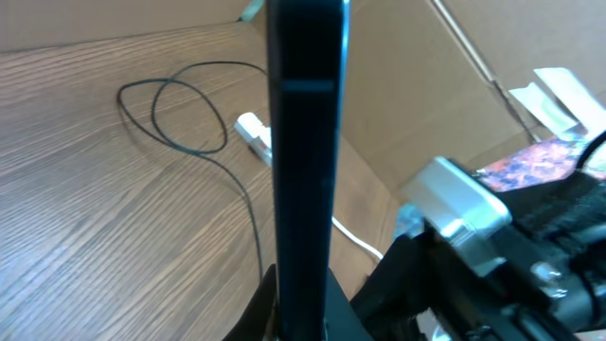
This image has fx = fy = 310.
Operator: In terms of depth, which comes first from the camera: the spot at x=378, y=140 or the spot at x=138, y=133?
Robot: the spot at x=138, y=133
Operator: Tell me how far into the scene the table at x=355, y=194 sits, measured from the camera. [cm]
Robot: approximately 90.6 cm
Operator: Is the spot at x=168, y=125 less than 100 cm out from the lens?
Robot: yes
